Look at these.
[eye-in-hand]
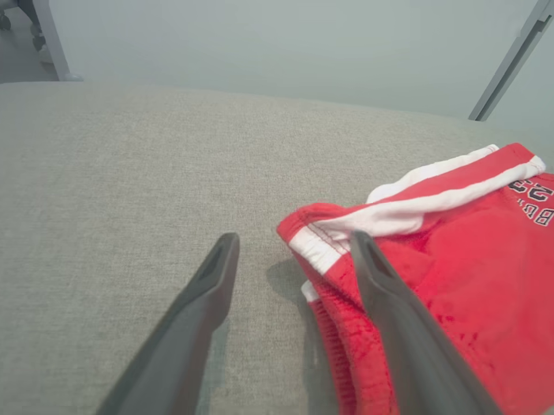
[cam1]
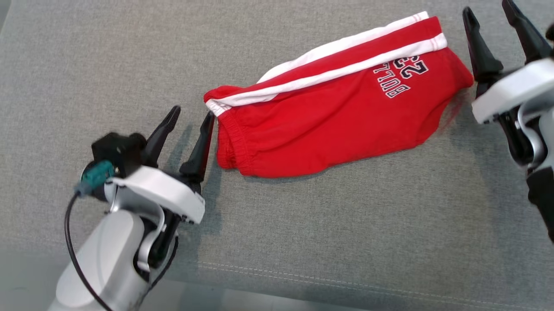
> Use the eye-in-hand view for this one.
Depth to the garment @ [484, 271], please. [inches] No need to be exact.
6
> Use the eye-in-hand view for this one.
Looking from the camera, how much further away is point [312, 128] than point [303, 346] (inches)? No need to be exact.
6
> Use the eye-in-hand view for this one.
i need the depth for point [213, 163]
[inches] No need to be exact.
9
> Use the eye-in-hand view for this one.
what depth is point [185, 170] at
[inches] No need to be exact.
9
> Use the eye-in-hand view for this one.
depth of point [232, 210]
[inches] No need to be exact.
8
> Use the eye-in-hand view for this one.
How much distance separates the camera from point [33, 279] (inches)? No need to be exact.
6
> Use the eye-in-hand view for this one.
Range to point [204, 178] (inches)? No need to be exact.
9
